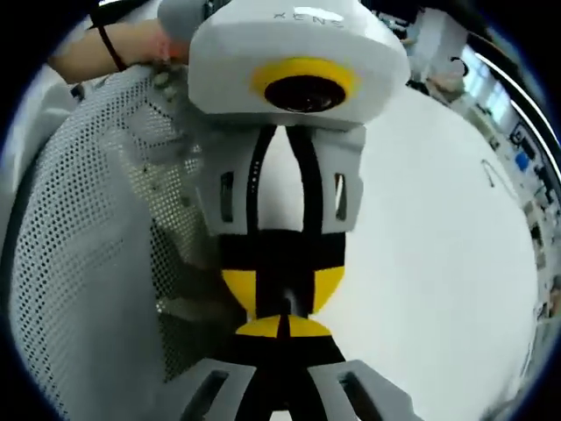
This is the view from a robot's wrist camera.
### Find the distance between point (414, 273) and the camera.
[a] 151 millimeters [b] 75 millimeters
[a]

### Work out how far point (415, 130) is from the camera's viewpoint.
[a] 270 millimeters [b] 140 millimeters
[a]

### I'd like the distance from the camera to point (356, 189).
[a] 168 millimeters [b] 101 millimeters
[b]

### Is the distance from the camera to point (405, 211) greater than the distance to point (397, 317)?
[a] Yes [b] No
[a]

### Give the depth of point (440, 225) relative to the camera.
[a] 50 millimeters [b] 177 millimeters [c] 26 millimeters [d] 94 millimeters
[b]

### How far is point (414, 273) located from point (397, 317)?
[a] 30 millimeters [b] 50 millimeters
[b]

